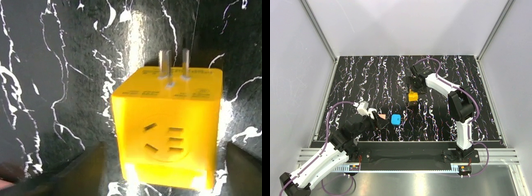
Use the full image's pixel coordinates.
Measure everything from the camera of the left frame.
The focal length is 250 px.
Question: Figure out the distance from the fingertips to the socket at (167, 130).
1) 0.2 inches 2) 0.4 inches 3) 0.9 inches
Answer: 3) 0.9 inches

